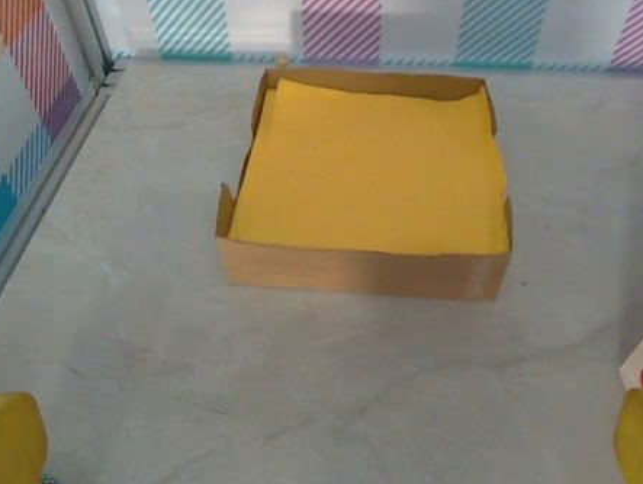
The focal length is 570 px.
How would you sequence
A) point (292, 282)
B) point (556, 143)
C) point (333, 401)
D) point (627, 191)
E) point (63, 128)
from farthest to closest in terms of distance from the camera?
point (63, 128)
point (556, 143)
point (627, 191)
point (292, 282)
point (333, 401)

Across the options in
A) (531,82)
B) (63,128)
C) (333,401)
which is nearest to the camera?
(333,401)

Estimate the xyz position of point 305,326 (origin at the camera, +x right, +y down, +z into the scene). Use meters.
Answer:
(-0.012, 0.061, 0.421)

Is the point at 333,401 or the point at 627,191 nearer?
the point at 333,401

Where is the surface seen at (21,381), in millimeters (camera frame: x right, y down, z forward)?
(-208, 96, 399)

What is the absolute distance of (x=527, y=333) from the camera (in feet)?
1.351

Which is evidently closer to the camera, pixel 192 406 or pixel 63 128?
pixel 192 406

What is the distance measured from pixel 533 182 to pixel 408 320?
7.42 inches

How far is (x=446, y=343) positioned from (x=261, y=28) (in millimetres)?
420

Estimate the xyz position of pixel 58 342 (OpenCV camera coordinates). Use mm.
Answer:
(-191, 72, 418)

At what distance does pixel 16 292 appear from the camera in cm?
44.6

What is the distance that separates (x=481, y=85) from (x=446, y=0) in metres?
0.143

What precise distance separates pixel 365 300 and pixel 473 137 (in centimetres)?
18.0

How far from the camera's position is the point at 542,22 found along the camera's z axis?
60.4 centimetres

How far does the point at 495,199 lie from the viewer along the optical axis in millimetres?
449

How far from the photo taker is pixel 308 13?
2.032 feet

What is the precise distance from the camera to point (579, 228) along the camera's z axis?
0.471 m

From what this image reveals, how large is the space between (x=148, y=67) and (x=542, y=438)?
53.8cm

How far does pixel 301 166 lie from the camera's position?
48.2 cm

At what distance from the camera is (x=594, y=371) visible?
39.2 centimetres

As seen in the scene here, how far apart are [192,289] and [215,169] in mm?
134

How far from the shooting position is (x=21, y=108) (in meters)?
0.566

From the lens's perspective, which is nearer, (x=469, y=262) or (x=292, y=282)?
(x=469, y=262)
